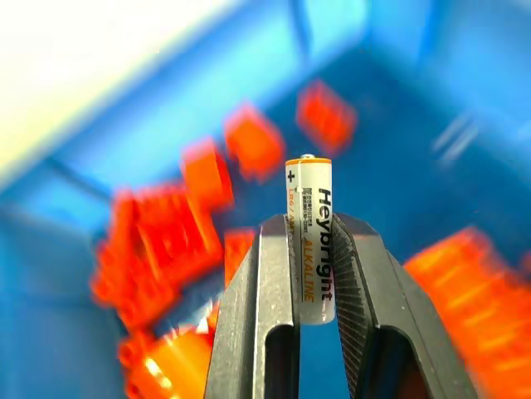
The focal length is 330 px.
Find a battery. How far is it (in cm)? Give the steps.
Pixel: (309, 237)
Edges: (308, 156), (312, 324)
Apparent span = sqrt((312 - 308)**2 + (324 - 156)**2) = 168 px
True span ~ 4.8 cm
Distance = focal length * true span / apparent span = 330 * 4.8 / 168 = 9.4 cm
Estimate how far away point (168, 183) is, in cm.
20.1
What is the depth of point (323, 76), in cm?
20.0
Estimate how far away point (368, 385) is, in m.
0.065
